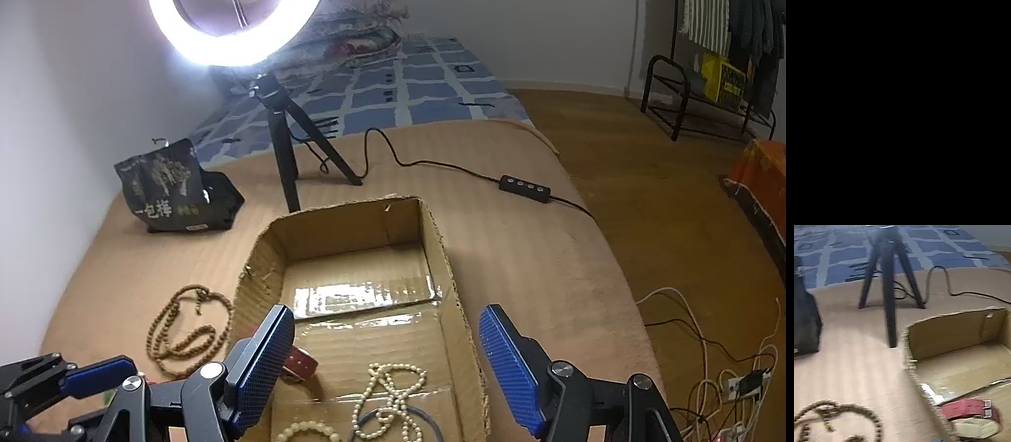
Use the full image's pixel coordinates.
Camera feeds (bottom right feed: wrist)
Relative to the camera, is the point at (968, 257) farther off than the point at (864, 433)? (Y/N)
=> Y
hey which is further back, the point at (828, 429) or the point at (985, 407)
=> point at (828, 429)
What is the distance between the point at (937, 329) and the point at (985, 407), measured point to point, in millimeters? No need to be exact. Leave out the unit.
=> 136
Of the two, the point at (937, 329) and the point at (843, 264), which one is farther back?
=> point at (843, 264)
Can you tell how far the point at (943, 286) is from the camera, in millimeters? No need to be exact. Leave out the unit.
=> 517
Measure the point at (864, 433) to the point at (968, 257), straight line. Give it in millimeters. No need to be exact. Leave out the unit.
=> 602
